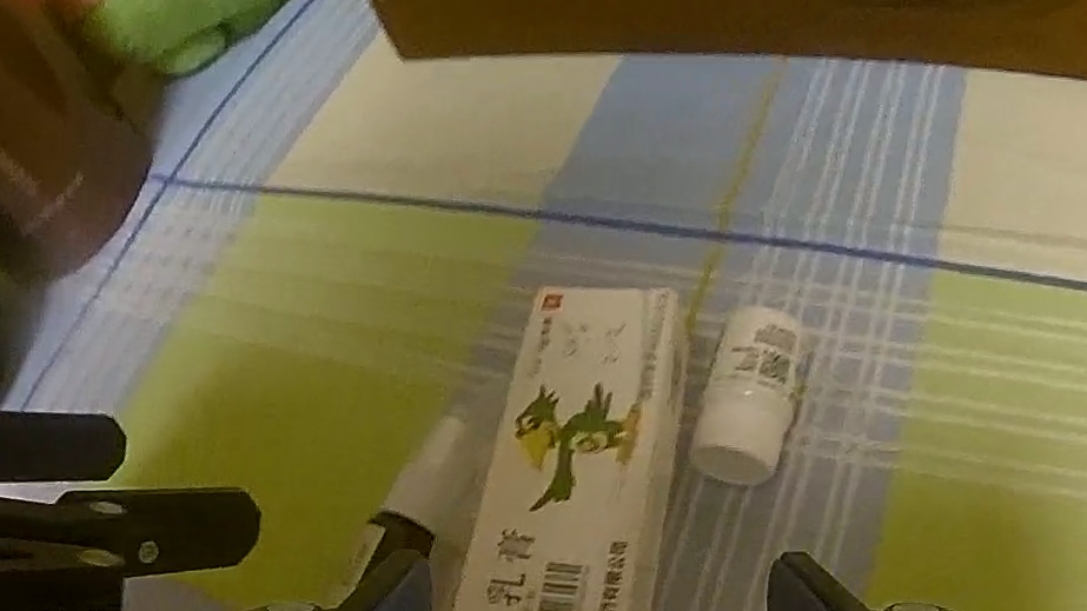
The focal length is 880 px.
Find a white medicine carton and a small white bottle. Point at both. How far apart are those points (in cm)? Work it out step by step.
White medicine carton: pixel (568, 546), depth: about 19.5 cm
Small white bottle: pixel (750, 399), depth: about 24.2 cm
Offset in the image plane: about 5.8 cm
Depth offset = 24.2 - 19.5 = 4.7 cm
Total distance = sqrt(offset in the image plane^2 + depth offset^2) = sqrt(5.8^2 + 4.7^2) = 7.5 cm
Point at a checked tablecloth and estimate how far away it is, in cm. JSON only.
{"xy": [1074, 487], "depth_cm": 22.9}
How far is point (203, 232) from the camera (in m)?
0.388
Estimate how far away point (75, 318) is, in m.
0.382
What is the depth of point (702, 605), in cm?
24.0
